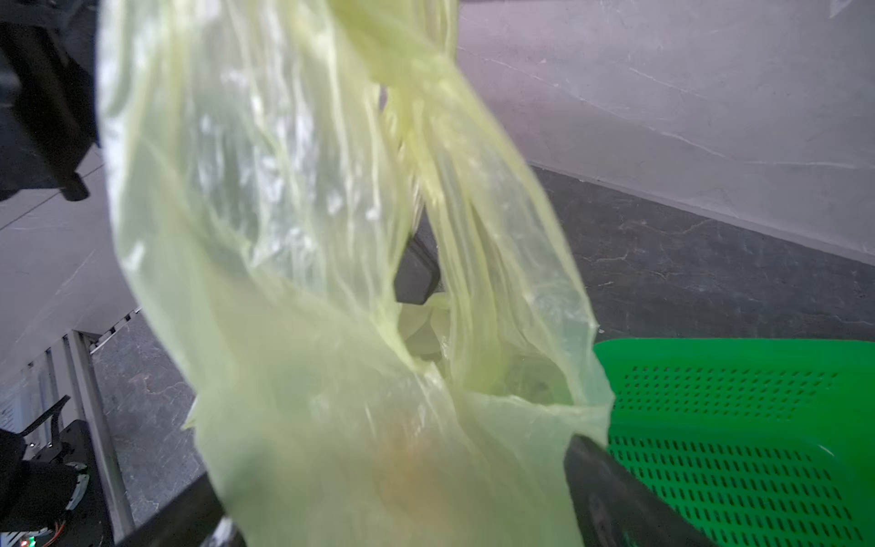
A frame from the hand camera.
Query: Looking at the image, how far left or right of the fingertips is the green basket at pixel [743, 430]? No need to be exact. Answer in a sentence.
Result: To line the gripper up with the green basket at pixel [743, 430], it needs to move 27 centimeters to the right.
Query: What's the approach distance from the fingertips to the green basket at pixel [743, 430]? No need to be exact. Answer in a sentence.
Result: Along where the gripper points, the separation between its tips and the green basket at pixel [743, 430] is 12 centimeters.
